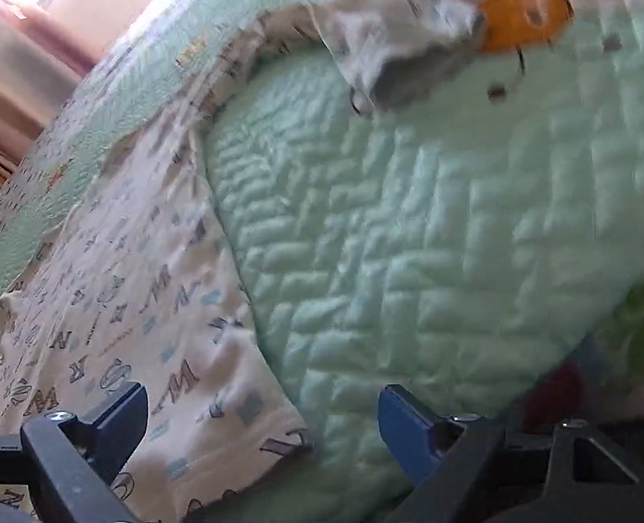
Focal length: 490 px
| the embroidered bee at (x=522, y=16) camera range (cm) | 20.6 |
| the surface at (x=85, y=285) camera range (cm) | 38.6 |
| depth difference (the surface at (x=82, y=255) farther than the surface at (x=421, y=121)) (cm) | 21.8 |
| camera-to-surface at (x=37, y=108) distance (cm) | 205.7 |
| the surface at (x=403, y=28) to the surface at (x=18, y=473) depth separation (cm) | 15.9 |
| range to the surface at (x=53, y=504) (cm) | 6.2 |
